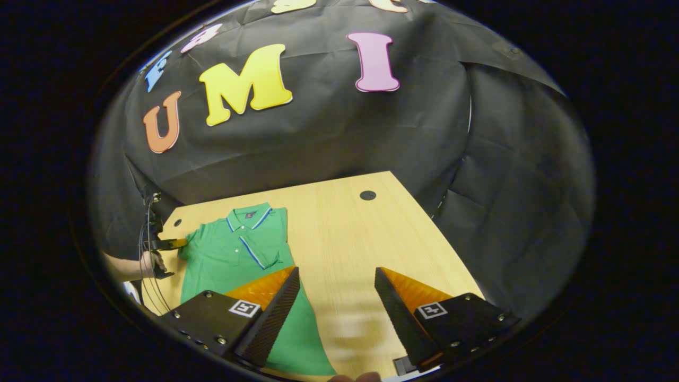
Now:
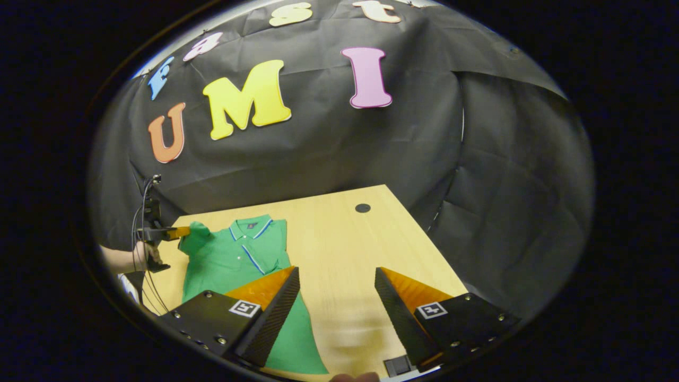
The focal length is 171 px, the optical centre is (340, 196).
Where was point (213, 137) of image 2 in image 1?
[209, 123]
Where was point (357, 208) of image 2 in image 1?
[362, 195]
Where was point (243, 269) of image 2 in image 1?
[242, 262]
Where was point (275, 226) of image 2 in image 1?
[275, 215]
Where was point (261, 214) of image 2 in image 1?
[260, 202]
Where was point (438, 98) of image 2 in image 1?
[446, 86]
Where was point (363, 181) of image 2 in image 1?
[367, 167]
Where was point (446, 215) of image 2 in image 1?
[450, 205]
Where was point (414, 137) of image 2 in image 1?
[421, 124]
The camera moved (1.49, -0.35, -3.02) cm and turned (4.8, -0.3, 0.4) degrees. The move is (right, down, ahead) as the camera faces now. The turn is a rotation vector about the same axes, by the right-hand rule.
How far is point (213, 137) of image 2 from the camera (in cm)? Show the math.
Same point in image 1: (209, 123)
Lens distortion: too large to triangulate
Estimated depth: about 50.7 cm
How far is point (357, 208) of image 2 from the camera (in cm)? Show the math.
Same point in image 1: (362, 195)
Lens distortion: small
With the camera's turn undone = (362, 195) rotated by (-4.8, 0.3, -0.4) degrees = (363, 209)
Parallax in x = 363 - 357 = 6 px, too small to triangulate
Estimated depth: about 58.6 cm
